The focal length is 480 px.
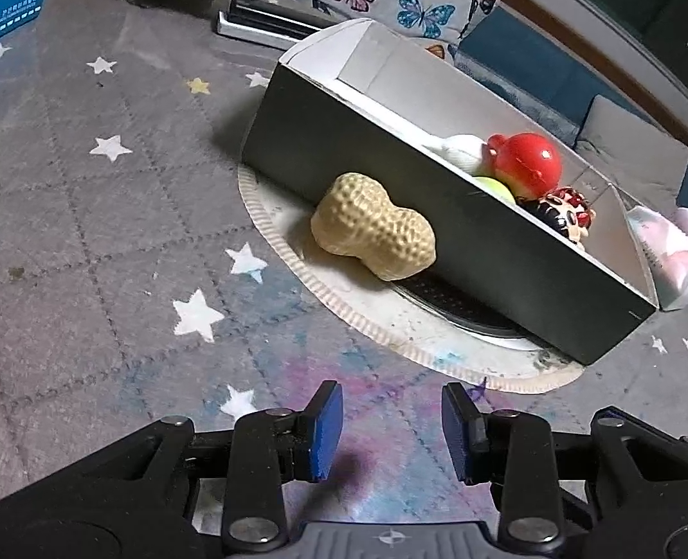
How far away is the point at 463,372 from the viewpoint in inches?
10.13

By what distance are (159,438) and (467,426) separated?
71 mm

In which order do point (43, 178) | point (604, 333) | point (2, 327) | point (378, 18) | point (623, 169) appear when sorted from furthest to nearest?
1. point (623, 169)
2. point (378, 18)
3. point (604, 333)
4. point (43, 178)
5. point (2, 327)

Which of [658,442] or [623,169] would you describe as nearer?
[658,442]

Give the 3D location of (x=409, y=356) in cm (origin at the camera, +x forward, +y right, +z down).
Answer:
(24.7, 3.4, 4.0)

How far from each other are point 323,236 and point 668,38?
3.149 metres

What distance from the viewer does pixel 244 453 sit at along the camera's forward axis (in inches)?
3.38

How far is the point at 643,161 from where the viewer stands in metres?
1.797

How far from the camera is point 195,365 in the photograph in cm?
19.0

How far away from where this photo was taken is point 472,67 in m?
1.792

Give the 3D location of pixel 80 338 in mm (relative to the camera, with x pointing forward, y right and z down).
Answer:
(172, -108, 24)

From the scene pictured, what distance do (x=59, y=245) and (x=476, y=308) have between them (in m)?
0.249

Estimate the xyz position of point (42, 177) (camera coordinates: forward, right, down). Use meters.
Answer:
(0.210, -0.159, -0.052)

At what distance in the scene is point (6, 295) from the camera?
0.540ft

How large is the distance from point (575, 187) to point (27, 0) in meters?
0.519

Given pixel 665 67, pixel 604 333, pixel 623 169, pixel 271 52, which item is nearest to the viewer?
pixel 604 333

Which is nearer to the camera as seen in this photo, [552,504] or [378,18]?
[552,504]

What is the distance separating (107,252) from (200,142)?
111 mm

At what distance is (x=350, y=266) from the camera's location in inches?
10.88

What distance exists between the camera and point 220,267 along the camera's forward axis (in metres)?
0.229

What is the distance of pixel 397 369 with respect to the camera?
238 millimetres

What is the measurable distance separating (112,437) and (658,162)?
2306 mm

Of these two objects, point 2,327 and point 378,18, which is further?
point 378,18
